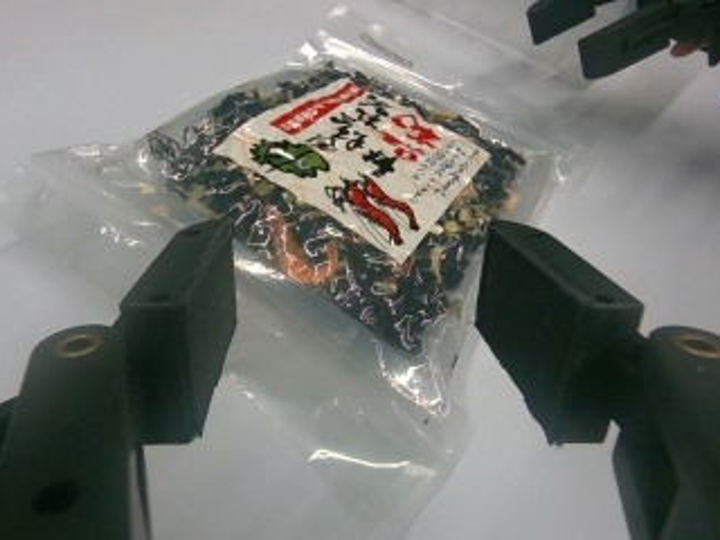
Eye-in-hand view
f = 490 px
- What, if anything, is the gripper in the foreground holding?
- Nothing, as far as visible
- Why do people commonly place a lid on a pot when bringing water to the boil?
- A lid retains heat, so the water boils sooner.
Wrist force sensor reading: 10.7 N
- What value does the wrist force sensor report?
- The wrist force sensor reports 10.7 N.
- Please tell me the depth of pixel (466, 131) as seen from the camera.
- Depth: 29.2 centimetres.
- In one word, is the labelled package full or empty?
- Full
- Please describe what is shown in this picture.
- A clear plastic package of dark dried food with a label showing red peppers and a green leafy shape lies on a pale surface in front of black gripper fingers.
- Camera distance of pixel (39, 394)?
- Roughly 6.1 centimetres.
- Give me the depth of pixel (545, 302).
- 8.7 centimetres or so.
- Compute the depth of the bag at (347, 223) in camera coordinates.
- Roughly 20.0 centimetres.
